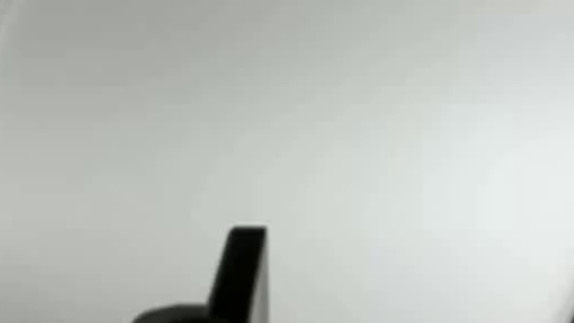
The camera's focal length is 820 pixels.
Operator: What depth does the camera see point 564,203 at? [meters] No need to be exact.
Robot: 0.45 m
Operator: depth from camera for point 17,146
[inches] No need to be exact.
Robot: 19 in
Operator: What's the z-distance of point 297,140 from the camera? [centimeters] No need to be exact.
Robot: 46 cm
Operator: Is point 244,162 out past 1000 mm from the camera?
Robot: no
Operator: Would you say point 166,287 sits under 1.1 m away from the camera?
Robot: yes
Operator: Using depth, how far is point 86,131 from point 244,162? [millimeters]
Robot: 93 mm
